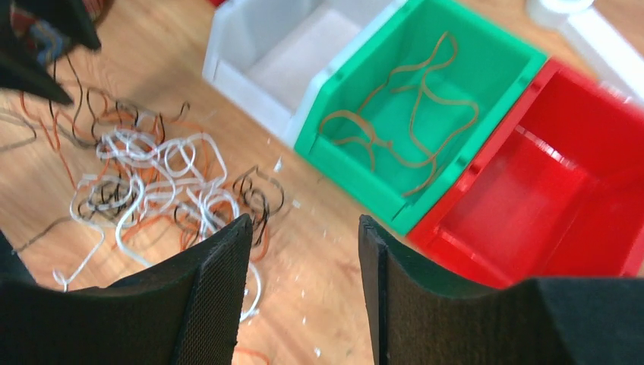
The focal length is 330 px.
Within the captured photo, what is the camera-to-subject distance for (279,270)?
285 millimetres

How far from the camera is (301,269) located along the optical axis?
0.285m

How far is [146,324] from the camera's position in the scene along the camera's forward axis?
5.6 centimetres

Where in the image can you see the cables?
[159, 183]

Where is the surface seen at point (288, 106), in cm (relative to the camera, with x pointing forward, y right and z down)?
(33.6, -3.2, -7.6)

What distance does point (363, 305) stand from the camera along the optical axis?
10.81 inches

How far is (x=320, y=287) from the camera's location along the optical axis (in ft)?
0.919

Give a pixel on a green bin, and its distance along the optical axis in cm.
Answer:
(494,57), 28.0 cm

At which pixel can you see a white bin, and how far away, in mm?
[228,72], 301 mm

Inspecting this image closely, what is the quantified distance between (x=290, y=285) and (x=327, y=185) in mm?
96

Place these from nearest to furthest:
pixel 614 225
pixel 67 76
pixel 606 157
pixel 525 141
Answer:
pixel 614 225 → pixel 606 157 → pixel 525 141 → pixel 67 76

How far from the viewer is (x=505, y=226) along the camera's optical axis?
0.291m

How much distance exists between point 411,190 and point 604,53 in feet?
0.812

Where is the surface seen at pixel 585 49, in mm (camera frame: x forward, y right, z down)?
(338, 278, -137)

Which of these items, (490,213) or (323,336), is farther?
(490,213)

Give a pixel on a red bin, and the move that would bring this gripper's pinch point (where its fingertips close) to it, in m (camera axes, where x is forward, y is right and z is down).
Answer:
(547, 183), offset (0.154, 0.219, -0.017)

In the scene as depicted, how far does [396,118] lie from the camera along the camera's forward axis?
326 mm

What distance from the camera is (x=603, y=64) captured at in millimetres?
329

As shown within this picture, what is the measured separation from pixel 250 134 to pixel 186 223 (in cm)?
10.5

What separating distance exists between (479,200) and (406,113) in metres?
0.108
